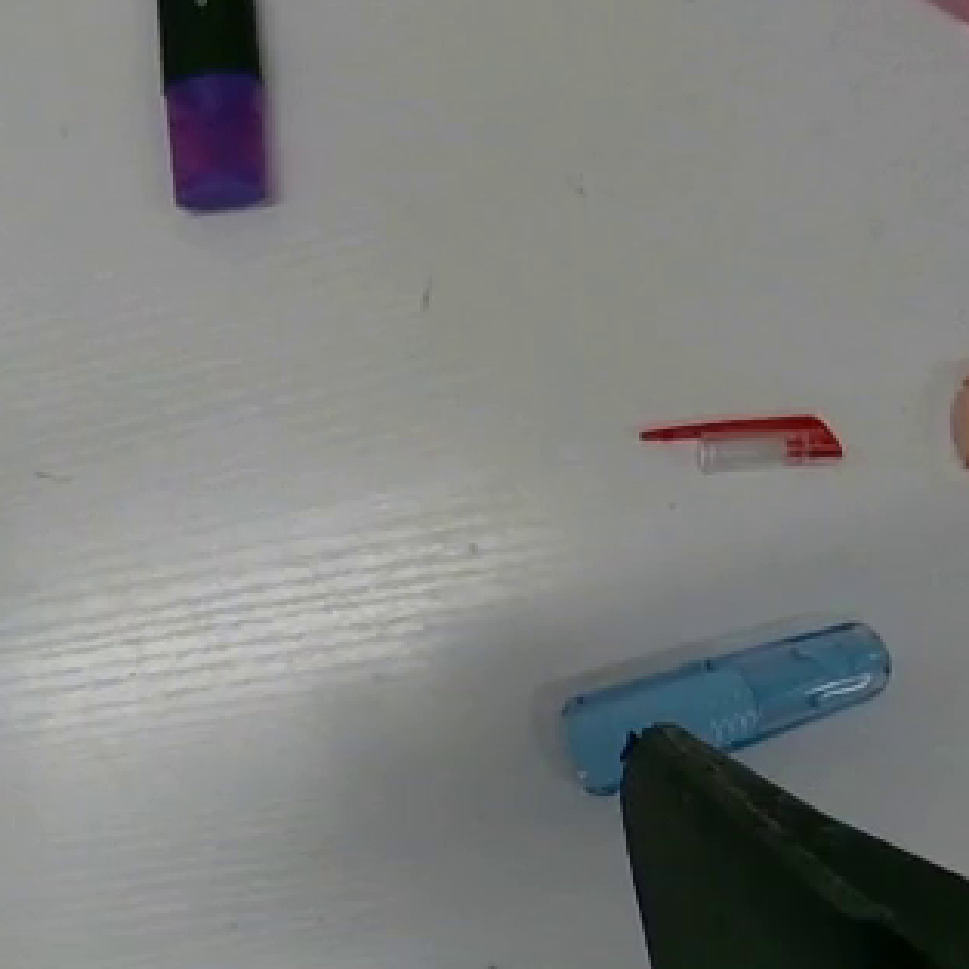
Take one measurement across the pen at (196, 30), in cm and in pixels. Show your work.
True span: about 2.5 cm
Edges: (162, 34), (254, 26)
Span in the image = sqrt((254 - 162)^2 + (34 - 26)^2) = 92 px
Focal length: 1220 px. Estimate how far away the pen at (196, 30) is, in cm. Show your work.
Depth = focal length * true span / span in the image = 1220 * 2.5 / 92 = 33.2 cm
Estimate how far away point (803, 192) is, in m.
0.322
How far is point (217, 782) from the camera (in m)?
0.337
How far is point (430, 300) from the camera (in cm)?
33.3
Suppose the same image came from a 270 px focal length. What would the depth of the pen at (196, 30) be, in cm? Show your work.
Depth = focal length * true span / span in the image = 270 * 2.5 / 92 = 7.3 cm
